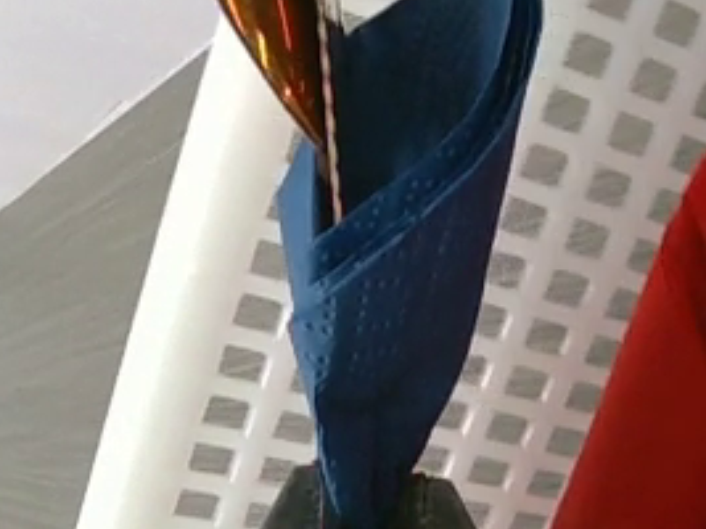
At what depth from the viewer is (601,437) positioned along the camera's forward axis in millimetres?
170

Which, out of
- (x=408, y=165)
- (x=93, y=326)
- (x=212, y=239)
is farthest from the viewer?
(x=93, y=326)

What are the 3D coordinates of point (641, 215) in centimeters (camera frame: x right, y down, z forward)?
(5.3, -0.9, 19.1)

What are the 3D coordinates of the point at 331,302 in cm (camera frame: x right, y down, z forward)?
(-0.2, 0.4, 10.3)

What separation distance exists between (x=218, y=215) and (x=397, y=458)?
3.13 inches

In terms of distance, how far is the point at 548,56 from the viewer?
0.180 meters

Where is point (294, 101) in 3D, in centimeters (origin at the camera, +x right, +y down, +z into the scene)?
(-0.6, -1.6, 10.8)

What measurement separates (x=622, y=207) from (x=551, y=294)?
0.021 metres

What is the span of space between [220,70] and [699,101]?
0.276ft

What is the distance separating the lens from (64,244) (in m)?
0.678

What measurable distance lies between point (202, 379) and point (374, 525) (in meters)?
0.082

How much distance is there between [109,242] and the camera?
593 mm

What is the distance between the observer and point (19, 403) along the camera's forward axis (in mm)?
720

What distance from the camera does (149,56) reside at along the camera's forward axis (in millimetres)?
526

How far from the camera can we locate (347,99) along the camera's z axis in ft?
0.368

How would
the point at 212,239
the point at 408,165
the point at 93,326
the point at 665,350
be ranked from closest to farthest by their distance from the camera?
1. the point at 408,165
2. the point at 665,350
3. the point at 212,239
4. the point at 93,326

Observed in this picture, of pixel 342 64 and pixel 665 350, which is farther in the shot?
pixel 665 350

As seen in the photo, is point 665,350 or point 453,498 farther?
point 665,350

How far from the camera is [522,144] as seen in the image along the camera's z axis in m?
0.184

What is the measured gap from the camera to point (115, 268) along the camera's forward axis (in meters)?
0.580

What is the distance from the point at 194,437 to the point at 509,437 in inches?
2.41

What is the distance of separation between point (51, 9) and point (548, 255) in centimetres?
35.5
